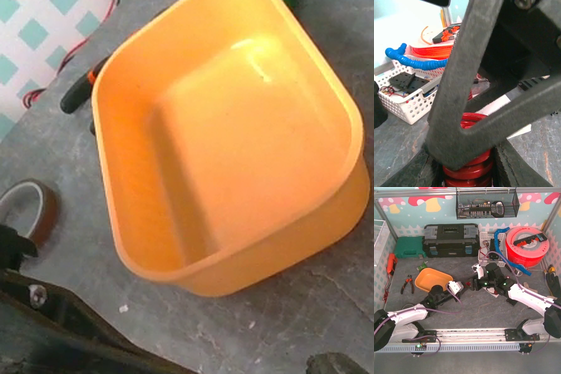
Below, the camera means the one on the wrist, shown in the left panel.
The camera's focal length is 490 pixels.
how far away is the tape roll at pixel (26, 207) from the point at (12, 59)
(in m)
0.224m

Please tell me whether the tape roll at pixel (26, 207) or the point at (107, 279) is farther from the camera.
the tape roll at pixel (26, 207)

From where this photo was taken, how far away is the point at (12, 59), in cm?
60.3cm

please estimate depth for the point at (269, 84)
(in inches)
15.5in

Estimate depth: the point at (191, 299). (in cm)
33.5cm

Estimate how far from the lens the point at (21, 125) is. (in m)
0.582m

